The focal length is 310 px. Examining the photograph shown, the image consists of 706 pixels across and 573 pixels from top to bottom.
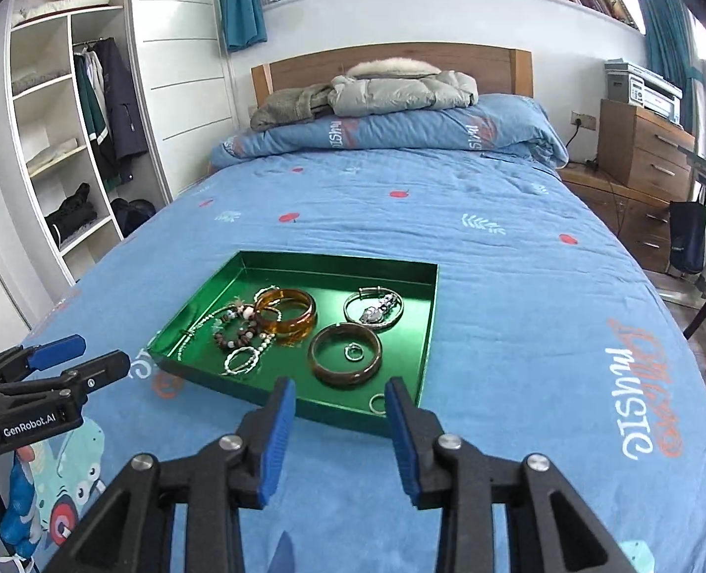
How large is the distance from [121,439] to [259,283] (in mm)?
288

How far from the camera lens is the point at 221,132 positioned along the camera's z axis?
1.614 m

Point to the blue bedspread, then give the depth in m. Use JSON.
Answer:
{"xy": [518, 267], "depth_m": 0.413}

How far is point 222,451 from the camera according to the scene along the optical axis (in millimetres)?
67

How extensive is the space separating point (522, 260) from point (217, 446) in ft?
1.579

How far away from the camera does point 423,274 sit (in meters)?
0.382

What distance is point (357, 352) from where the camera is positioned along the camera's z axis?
309mm

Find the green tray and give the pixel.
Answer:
[426, 327]

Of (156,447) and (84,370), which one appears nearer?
(84,370)

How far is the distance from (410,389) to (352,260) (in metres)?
0.196

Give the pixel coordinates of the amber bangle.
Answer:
[286, 312]

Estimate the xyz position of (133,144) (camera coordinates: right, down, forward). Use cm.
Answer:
(-103.9, -70.9, 106.1)

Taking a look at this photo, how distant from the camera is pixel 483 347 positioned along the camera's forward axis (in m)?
0.298

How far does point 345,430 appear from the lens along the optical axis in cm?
23.7

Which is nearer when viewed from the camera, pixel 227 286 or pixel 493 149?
pixel 227 286

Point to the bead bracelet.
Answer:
[238, 335]

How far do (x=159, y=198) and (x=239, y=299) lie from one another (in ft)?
4.564

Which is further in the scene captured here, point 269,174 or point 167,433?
point 269,174

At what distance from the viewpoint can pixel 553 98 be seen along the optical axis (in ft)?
3.749

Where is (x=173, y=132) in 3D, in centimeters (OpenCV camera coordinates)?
(-93.1, -83.3, 125.4)

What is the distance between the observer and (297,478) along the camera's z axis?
8.01 inches
